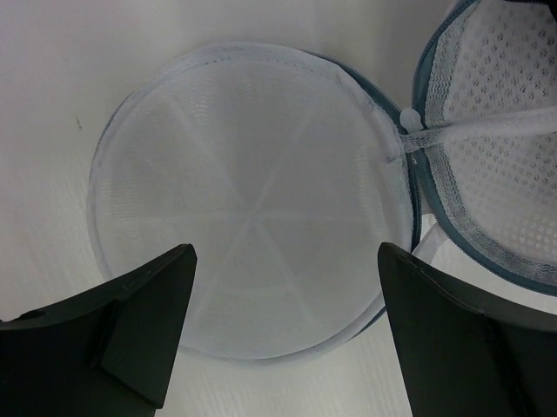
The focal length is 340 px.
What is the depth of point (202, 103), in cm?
16.9
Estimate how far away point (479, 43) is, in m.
0.115
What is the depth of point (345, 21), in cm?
16.4
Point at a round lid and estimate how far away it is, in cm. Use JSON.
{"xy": [254, 155], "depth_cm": 17.6}
